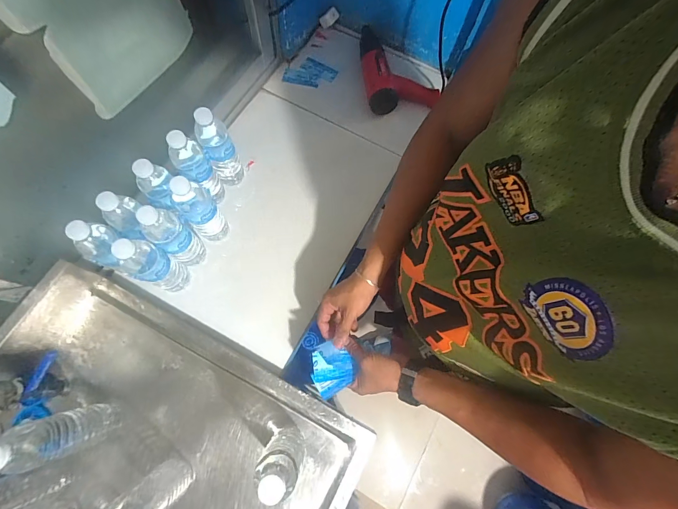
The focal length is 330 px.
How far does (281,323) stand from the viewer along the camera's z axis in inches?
30.13

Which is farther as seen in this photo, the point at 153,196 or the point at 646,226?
the point at 153,196

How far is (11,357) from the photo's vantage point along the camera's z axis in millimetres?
572

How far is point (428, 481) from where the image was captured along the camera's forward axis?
1423 millimetres

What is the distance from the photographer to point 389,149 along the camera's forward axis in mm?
847

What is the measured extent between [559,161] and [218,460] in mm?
660

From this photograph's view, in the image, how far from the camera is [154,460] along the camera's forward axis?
57.2 centimetres

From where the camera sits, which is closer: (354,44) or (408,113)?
(408,113)

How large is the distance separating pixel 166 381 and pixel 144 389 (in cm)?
4.1

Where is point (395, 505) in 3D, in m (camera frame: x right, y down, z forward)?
(0.226, 0.994, 1.316)

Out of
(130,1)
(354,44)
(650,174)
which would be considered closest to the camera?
(650,174)

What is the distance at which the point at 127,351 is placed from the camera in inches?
24.53

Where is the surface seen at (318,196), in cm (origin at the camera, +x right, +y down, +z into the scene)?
(-5.2, -14.6, 83.0)

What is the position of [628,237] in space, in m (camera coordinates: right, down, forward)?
(0.187, -0.011, 0.215)

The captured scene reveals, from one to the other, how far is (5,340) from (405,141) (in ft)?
2.887

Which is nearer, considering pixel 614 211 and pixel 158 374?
pixel 614 211

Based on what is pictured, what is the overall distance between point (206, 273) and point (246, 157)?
0.979ft

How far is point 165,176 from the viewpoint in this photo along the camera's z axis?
0.600 metres

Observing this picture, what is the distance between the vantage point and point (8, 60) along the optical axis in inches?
23.58

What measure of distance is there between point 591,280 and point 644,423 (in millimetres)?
101

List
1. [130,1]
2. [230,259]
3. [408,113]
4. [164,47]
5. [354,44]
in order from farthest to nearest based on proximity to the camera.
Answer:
1. [354,44]
2. [408,113]
3. [230,259]
4. [164,47]
5. [130,1]

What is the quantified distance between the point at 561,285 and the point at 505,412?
25.6 cm

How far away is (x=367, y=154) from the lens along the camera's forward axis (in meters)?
0.851
